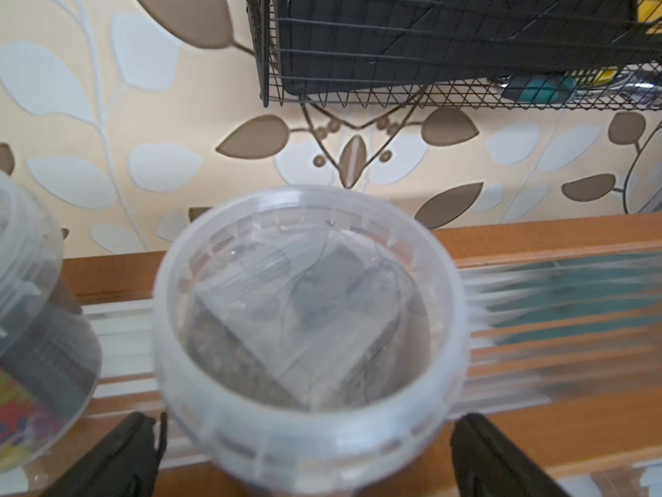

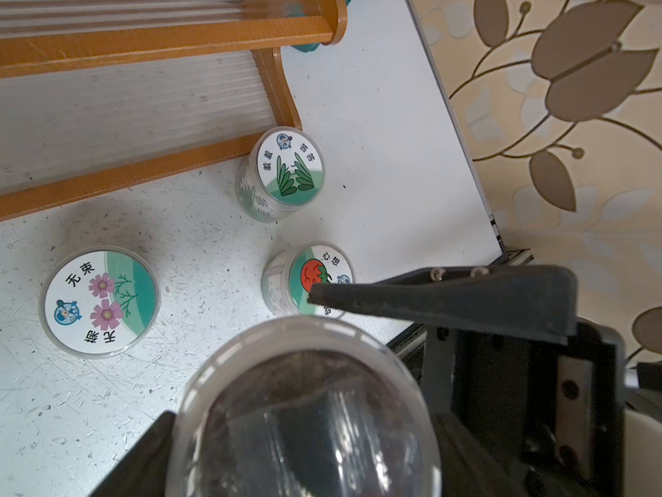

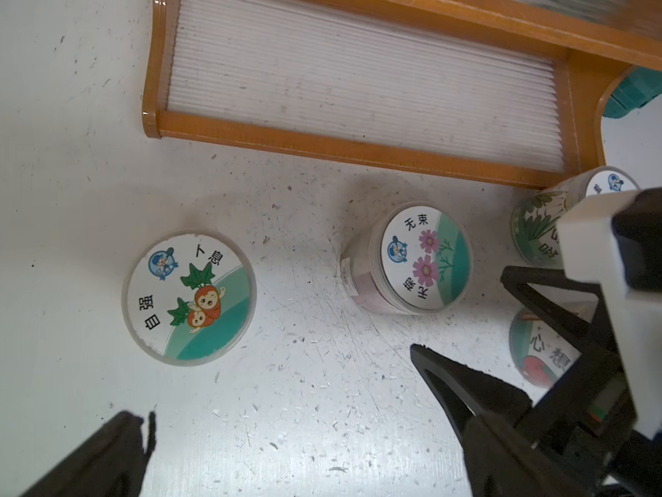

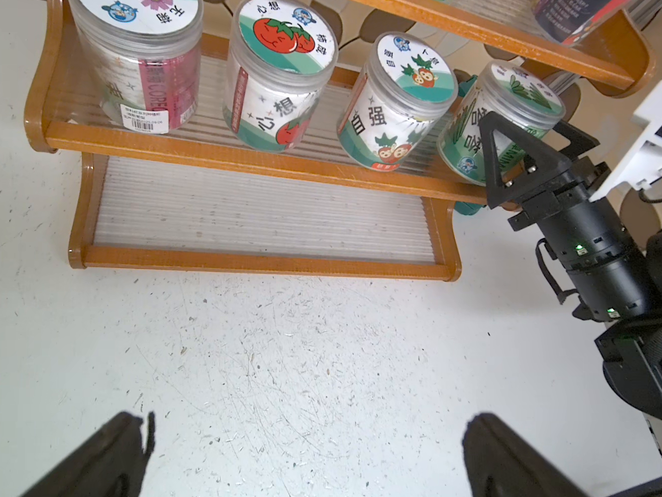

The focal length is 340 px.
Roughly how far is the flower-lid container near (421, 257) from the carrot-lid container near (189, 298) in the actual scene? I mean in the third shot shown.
It comes to 170 millimetres.
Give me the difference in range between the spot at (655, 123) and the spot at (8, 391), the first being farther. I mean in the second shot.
The spot at (655, 123) is 210 millimetres farther back.
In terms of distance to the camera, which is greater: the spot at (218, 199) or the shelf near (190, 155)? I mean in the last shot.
Looks like the spot at (218, 199).
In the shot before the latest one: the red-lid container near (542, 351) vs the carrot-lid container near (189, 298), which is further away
Looks like the red-lid container.
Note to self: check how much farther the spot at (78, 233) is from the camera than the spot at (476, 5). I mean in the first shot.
235 millimetres behind.
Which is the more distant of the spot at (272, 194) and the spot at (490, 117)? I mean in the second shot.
The spot at (490, 117).
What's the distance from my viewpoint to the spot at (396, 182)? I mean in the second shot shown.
The camera is 535 millimetres from the spot at (396, 182).
